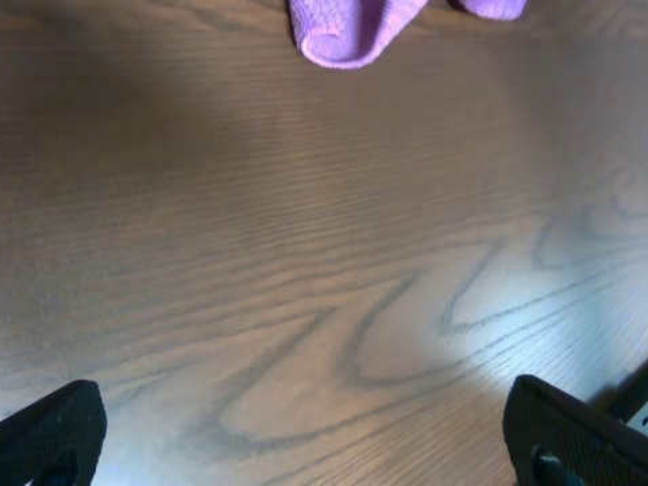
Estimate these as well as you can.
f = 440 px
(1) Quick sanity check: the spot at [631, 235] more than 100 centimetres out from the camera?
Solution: no
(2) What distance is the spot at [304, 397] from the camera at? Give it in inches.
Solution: ~10.5 inches
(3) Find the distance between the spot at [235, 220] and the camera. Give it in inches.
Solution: ~9.9 inches
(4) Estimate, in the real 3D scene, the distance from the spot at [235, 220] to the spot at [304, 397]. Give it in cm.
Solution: ~11.5 centimetres
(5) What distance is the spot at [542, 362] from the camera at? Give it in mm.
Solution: ~410 millimetres
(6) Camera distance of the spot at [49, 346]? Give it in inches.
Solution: ~7.6 inches
